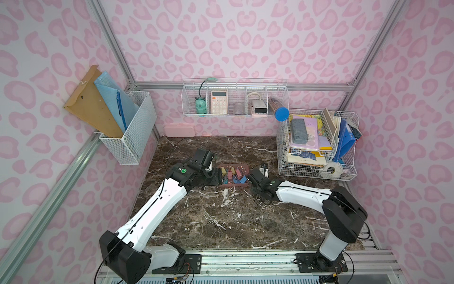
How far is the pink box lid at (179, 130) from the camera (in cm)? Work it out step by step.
Physical size ~ 22.6 cm
Opposite edges: (163, 130), (195, 130)
Size in the image = 195 - 163 = 32 px
Focal length ~ 180 px
Distance from the camera = focal length * physical size / size in the image = 180 * 22.6 / 32 = 127.1 cm
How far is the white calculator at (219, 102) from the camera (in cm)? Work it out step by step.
Physical size ~ 12.9 cm
Opposite edges: (219, 90), (219, 114)
Size in the image = 114 - 90 = 24 px
Distance from the camera = focal length * physical size / size in the image = 180 * 12.9 / 24 = 96.8 cm
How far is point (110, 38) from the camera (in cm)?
77.4
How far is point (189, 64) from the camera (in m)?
0.904
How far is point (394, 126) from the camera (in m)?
0.770
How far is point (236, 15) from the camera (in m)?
0.754
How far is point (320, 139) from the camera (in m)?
0.914
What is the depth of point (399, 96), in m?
0.743
